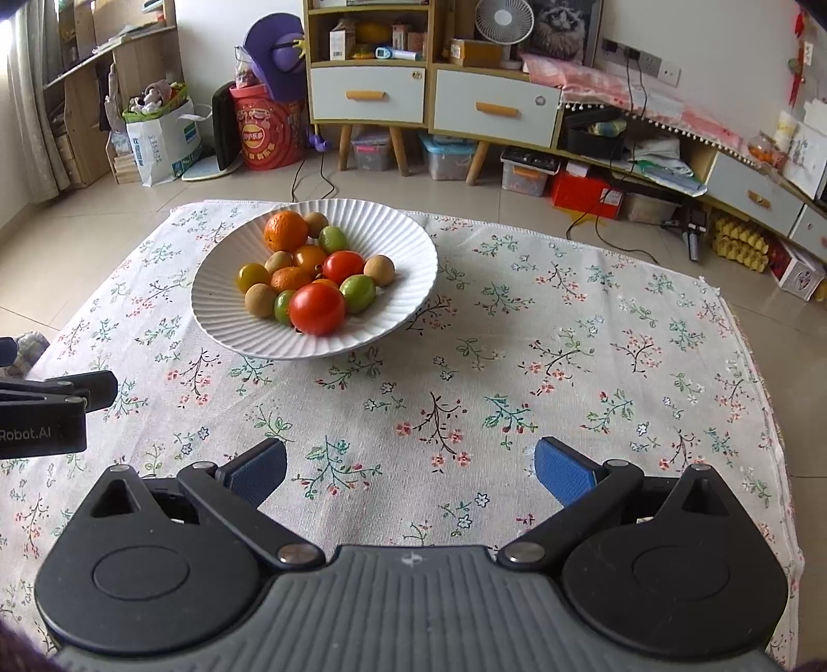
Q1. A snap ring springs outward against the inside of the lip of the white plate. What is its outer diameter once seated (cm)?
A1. 19.4 centimeters.

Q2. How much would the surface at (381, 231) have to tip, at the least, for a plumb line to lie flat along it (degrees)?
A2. 61°.

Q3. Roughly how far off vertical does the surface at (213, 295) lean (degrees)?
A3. 61°.

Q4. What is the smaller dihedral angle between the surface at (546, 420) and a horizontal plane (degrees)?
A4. 0°.

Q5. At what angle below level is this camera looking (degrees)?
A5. 49°.

